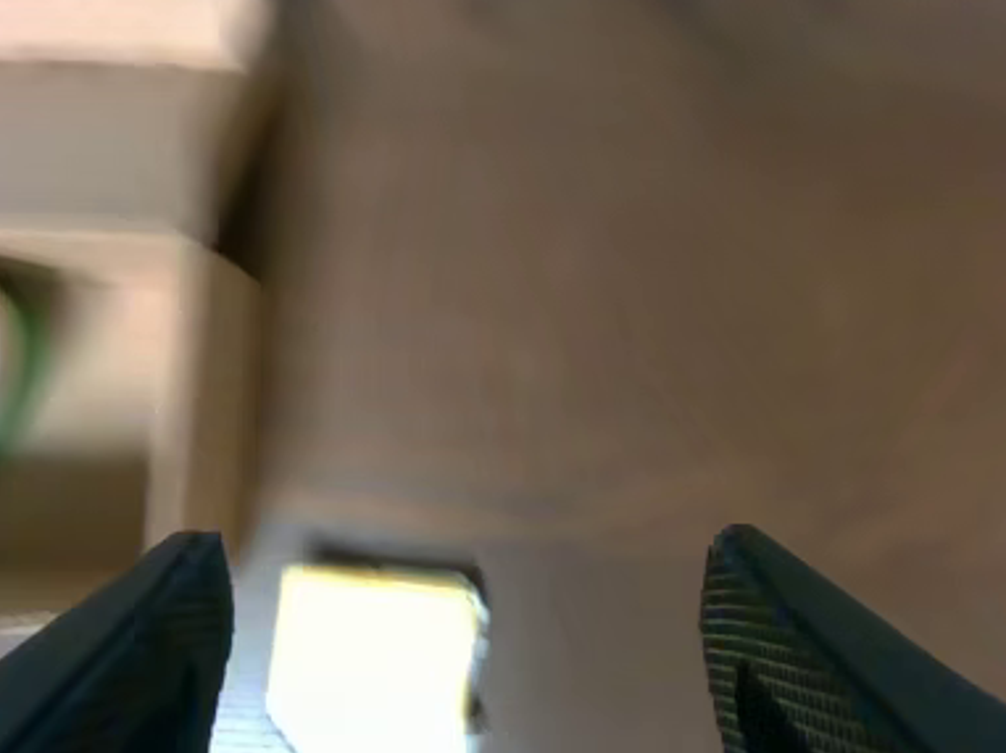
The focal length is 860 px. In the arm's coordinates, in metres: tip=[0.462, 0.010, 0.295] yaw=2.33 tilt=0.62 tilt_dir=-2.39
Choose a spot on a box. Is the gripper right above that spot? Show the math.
Box: pixel (35, 146)
Where the gripper would land: (462, 483)
Offset right in the picture: about -0.175 m
Offset up in the picture: about 0.136 m
Picture right, in the arm's axes = (cos(yaw), sin(yaw)) = (cos(2.33), sin(2.33)) = (-0.688, 0.725)
Picture up, in the arm's axes = (-sin(yaw), cos(yaw)) = (-0.725, -0.688)
Move = offset right * picture right + offset up * picture up = -0.175 * (-0.688, 0.725) + 0.136 * (-0.725, -0.688) = (0.022, -0.220) m
Target = tip + move = (0.462, 0.010) + (0.022, -0.220) = (0.484, -0.210) m
Length of the move = sqrt(0.022^2 + (-0.220)^2) = 0.221 m
Lined up (within 0.02 m)? 0.221 >= 0.02, so no
